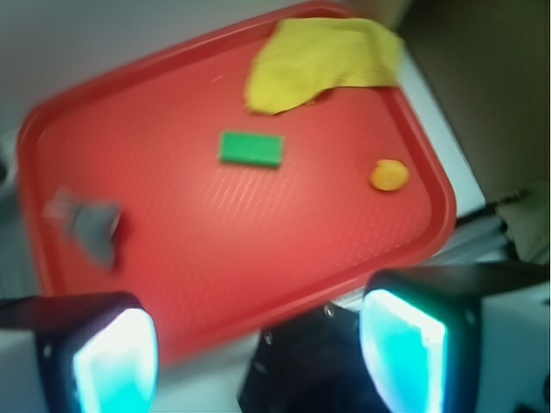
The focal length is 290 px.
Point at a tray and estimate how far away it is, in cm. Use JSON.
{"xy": [230, 249], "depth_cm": 28.4}
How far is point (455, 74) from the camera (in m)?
0.273
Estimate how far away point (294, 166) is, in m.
0.297
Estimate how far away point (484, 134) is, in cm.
26.6
